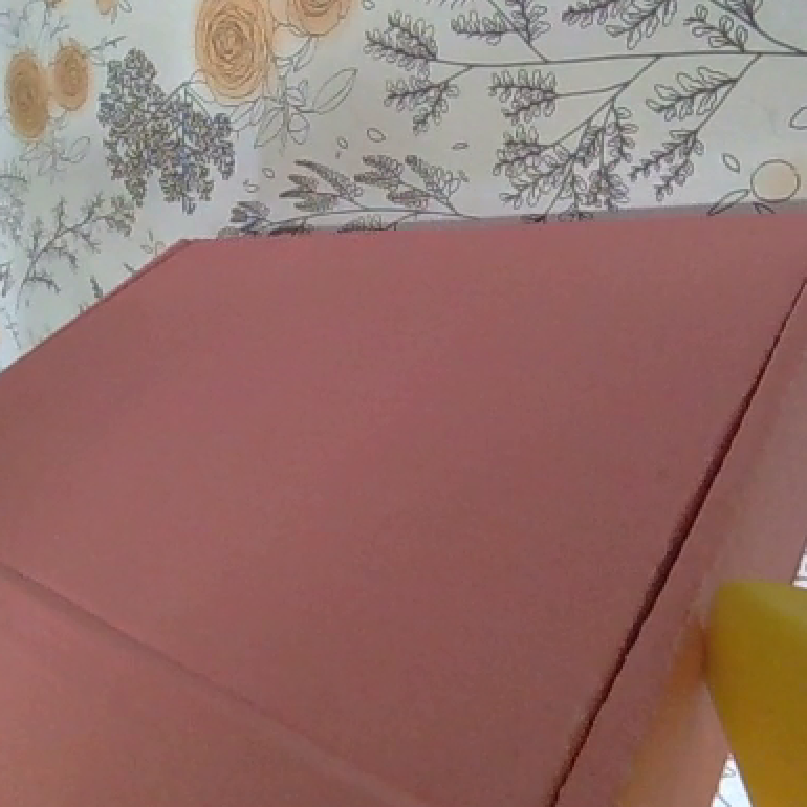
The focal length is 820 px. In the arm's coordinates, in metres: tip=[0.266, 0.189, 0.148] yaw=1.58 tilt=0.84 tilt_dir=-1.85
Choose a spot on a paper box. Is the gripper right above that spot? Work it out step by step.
Paper box: at (346, 525)
Where the gripper would land: (398, 566)
Offset right in the picture ~ -0.014 m
Offset up in the picture ~ -0.002 m
Picture right, in the arm's axes = (cos(yaw), sin(yaw)) = (cos(1.58), sin(1.58)) = (-0.009, 1.000)
Picture up, in the arm's axes = (-sin(yaw), cos(yaw)) = (-1.000, -0.009)
Move = offset right * picture right + offset up * picture up = -0.014 * (-0.009, 1.000) + (-0.002) * (-1.000, -0.009) = (0.002, -0.014) m
New position = tip + move = (0.266, 0.189) + (0.002, -0.014) = (0.268, 0.175) m
Distance to move = sqrt(0.002**2 + (-0.014)**2) = 0.014 m
Lined up (within 0.02 m)? 0.014 < 0.02, so yes
